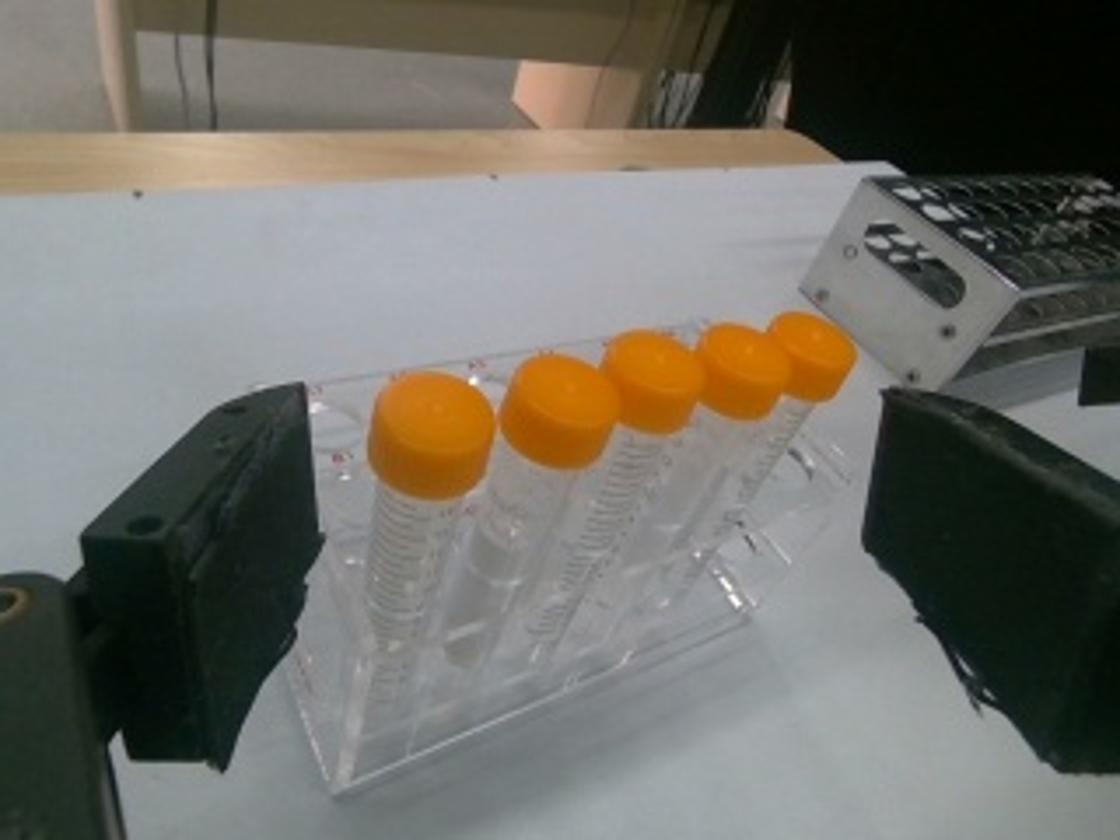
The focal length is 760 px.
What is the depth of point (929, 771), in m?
0.24
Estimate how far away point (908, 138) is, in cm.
126.2
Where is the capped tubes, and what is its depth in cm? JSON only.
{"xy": [561, 411], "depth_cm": 13.5}
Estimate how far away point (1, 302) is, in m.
0.29
